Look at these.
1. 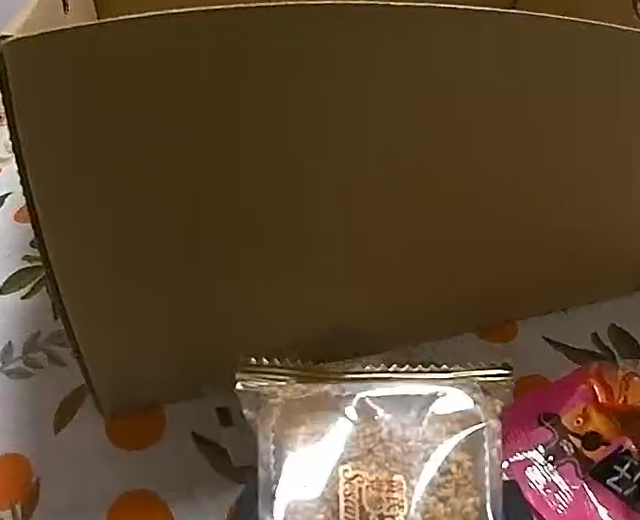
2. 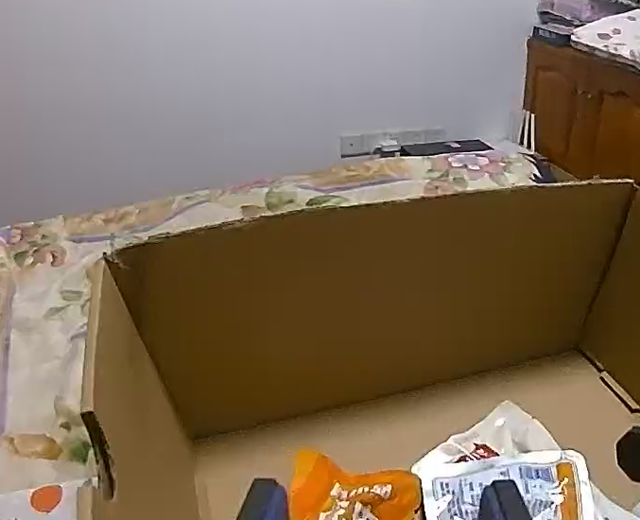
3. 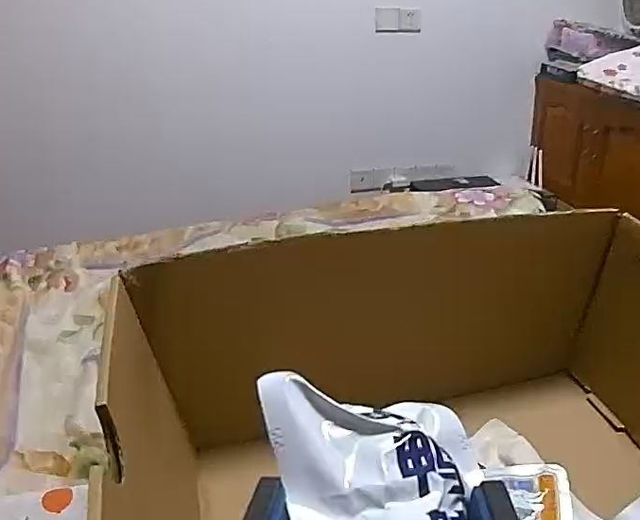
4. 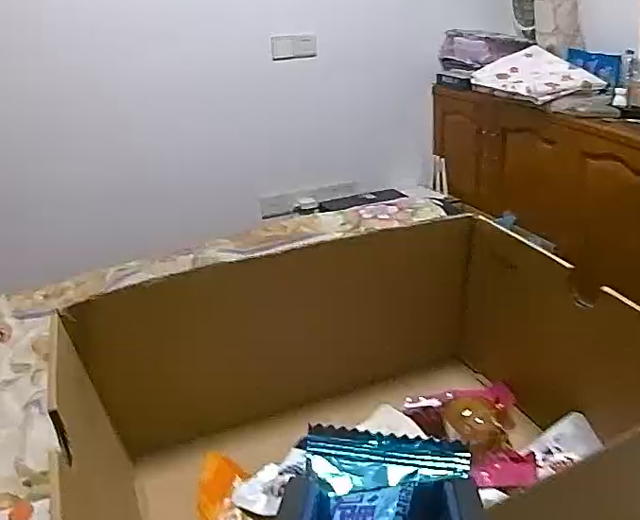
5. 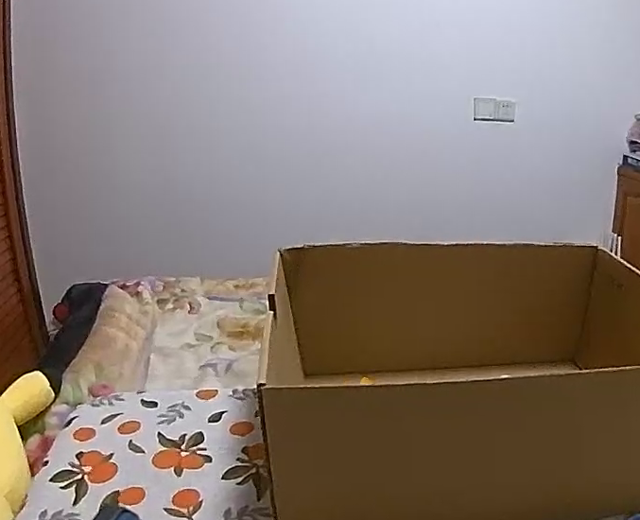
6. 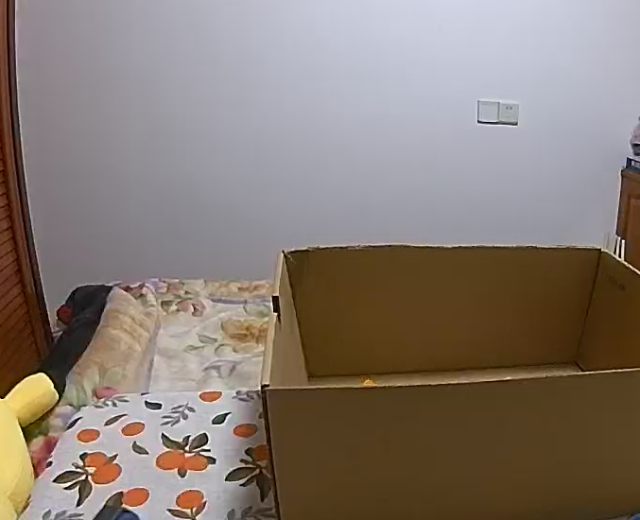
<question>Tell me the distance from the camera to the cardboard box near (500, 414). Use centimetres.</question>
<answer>Roughly 28.7cm.</answer>
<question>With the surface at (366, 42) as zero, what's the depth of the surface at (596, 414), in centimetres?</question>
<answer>Roughly -175.4cm.</answer>
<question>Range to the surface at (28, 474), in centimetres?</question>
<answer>Roughly 62.3cm.</answer>
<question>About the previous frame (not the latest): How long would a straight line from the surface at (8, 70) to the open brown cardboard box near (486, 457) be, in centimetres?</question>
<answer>Roughly 125.8cm.</answer>
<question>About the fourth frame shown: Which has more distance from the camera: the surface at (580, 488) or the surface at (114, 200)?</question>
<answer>The surface at (114, 200).</answer>
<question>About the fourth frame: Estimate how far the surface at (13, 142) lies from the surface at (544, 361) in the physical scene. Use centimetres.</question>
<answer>Roughly 188.1cm.</answer>
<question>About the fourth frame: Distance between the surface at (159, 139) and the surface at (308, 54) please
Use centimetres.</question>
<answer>Roughly 61.4cm.</answer>
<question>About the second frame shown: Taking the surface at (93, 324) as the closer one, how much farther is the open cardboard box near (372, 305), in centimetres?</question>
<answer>Roughly 9.9cm.</answer>
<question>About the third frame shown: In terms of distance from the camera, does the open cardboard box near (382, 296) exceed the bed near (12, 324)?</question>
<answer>No.</answer>
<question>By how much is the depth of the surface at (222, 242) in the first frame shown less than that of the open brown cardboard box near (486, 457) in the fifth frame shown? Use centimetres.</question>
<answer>14.8cm.</answer>
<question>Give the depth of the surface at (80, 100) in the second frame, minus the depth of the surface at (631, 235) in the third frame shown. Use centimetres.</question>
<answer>143.2cm.</answer>
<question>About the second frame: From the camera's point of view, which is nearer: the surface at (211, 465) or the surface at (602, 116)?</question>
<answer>The surface at (211, 465).</answer>
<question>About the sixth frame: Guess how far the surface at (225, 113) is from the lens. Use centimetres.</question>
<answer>Roughly 210.2cm.</answer>
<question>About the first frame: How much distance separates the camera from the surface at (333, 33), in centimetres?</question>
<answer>Roughly 12.2cm.</answer>
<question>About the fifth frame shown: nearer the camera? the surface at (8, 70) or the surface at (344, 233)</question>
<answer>The surface at (8, 70).</answer>
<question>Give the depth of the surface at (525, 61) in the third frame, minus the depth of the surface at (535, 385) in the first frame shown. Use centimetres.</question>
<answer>188.5cm.</answer>
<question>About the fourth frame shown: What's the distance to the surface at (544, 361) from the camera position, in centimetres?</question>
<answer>Roughly 36.4cm.</answer>
